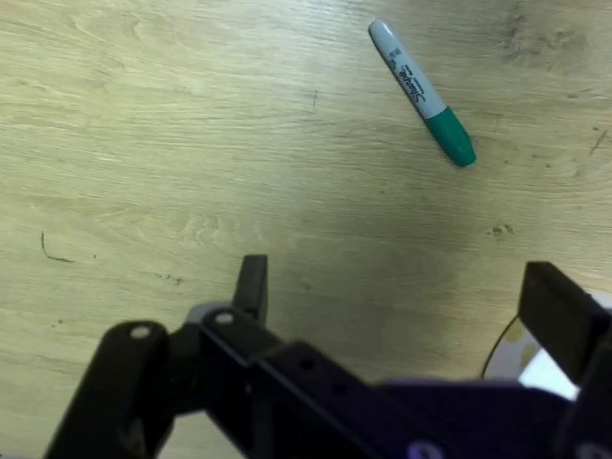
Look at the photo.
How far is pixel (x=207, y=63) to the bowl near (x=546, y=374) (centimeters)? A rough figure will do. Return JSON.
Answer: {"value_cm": 38}
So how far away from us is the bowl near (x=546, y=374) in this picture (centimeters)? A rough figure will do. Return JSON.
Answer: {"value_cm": 41}
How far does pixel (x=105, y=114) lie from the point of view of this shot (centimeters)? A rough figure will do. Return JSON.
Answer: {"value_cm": 40}
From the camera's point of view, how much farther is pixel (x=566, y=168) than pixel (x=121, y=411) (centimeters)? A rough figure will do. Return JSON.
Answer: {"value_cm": 33}
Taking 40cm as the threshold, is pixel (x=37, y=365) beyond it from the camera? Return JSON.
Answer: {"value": true}
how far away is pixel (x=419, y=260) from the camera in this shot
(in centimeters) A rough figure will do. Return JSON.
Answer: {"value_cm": 44}
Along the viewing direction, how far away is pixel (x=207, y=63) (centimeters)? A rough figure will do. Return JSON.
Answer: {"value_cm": 39}
